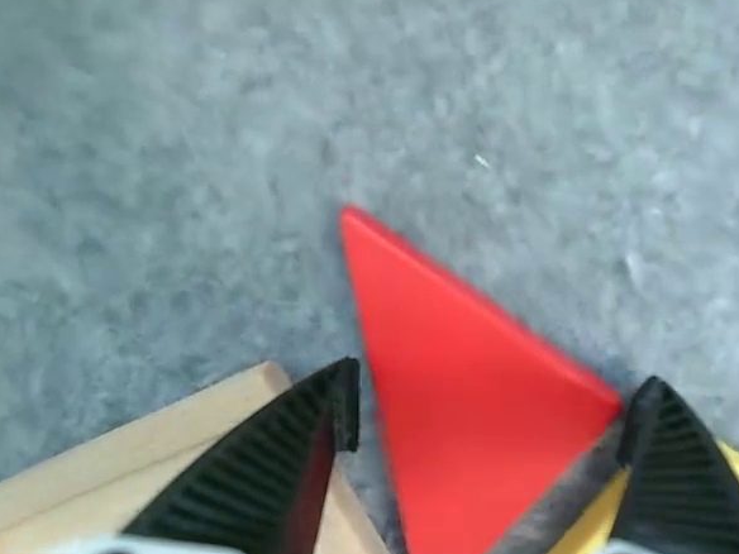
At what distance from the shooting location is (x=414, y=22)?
0.358ft

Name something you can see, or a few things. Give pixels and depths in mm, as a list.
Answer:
- red triangle (465, 421): 118 mm

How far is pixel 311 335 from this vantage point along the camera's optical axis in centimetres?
13.1

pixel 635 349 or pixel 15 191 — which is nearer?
pixel 635 349

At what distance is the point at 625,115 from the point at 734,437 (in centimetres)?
7.0

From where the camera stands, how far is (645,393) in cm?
10.6

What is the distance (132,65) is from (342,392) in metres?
0.08

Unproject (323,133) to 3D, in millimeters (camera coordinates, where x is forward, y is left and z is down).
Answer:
(119, 10, -30)

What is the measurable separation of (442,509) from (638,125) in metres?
0.09

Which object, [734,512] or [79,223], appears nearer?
[734,512]

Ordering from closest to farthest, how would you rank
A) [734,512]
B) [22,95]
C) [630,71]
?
[734,512], [630,71], [22,95]

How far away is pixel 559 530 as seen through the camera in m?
0.13

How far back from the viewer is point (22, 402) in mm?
154

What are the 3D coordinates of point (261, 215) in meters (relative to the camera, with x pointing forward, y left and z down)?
(0.126, 0.024, -0.013)

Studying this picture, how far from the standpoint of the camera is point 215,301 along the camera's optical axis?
134mm

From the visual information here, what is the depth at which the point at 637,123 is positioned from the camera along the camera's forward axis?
0.343 feet

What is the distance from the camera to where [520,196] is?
0.369ft

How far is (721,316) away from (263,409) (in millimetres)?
90
